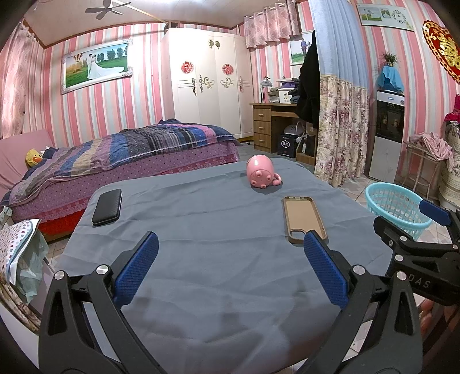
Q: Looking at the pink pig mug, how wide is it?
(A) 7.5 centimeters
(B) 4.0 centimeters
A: (A) 7.5 centimeters
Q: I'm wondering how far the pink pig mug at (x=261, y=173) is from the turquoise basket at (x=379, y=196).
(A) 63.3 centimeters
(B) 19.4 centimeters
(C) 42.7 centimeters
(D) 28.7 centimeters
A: (C) 42.7 centimeters
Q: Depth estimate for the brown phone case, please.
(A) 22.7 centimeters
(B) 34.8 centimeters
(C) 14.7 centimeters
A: (B) 34.8 centimeters
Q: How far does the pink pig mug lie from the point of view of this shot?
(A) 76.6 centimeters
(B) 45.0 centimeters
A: (B) 45.0 centimeters
